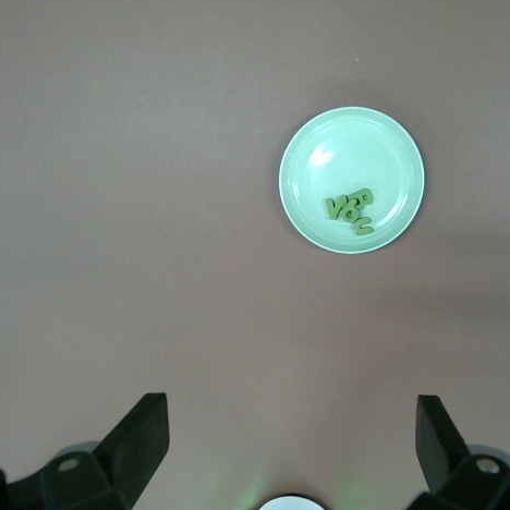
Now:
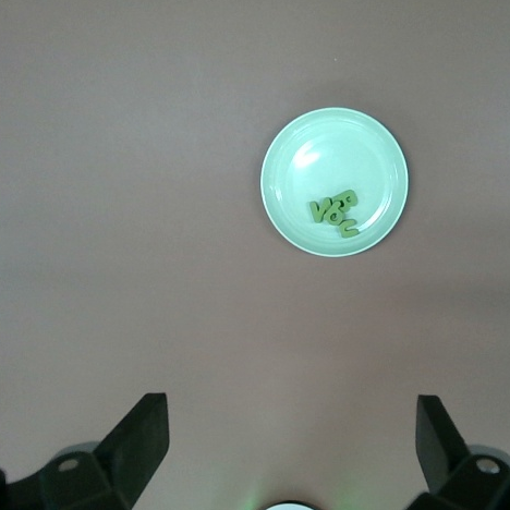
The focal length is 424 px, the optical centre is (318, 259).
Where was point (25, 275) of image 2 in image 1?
[40, 260]
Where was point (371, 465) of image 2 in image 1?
[374, 461]
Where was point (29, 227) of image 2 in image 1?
[47, 213]
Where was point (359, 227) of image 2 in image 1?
[373, 225]
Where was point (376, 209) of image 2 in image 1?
[391, 208]
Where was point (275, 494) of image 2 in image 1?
[277, 487]
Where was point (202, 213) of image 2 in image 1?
[219, 205]
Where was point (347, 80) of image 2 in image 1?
[367, 80]
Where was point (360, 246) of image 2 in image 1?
[374, 244]
